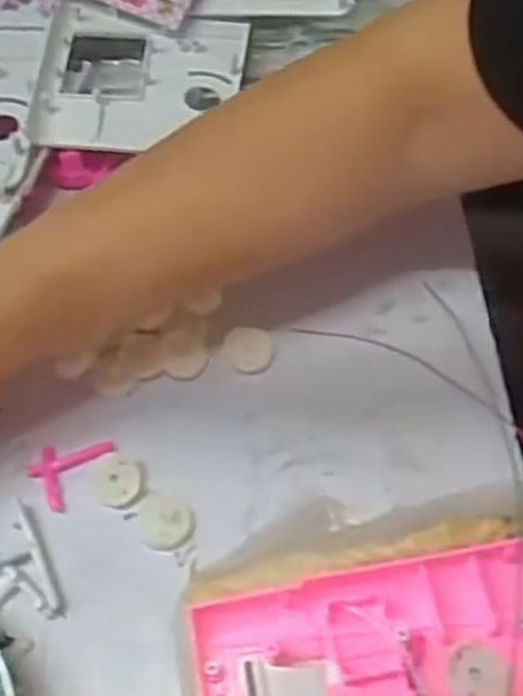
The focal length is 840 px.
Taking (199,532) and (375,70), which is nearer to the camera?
(375,70)

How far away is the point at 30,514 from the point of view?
38.1 cm

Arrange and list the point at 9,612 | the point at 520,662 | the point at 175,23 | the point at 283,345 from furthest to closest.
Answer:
the point at 175,23
the point at 283,345
the point at 9,612
the point at 520,662

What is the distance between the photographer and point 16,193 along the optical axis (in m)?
0.43

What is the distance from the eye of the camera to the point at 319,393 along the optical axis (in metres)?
0.40

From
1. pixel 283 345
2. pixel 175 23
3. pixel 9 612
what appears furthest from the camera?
pixel 175 23

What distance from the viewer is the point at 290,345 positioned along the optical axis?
418 mm

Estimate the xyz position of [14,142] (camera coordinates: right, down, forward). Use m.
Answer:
(-0.135, -0.112, 0.443)

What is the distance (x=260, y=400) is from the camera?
40.4cm

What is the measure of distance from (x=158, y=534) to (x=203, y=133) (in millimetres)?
175

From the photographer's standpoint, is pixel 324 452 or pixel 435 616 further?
pixel 324 452

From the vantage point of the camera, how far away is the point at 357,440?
1.291 feet

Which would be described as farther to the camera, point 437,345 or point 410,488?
point 437,345

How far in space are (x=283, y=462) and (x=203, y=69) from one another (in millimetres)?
242

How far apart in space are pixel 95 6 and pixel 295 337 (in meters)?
0.25

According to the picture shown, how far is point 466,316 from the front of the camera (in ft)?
1.39

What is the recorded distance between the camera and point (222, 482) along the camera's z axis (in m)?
0.39

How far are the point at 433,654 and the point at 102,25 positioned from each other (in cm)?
39.2

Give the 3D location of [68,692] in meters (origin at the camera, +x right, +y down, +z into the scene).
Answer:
(-0.079, 0.138, 0.346)

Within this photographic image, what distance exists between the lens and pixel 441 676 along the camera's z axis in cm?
32.1

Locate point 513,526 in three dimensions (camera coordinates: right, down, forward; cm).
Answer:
(9.4, 6.6, 33.1)

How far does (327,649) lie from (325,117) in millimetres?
205

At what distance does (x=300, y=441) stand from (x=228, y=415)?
3.6 centimetres
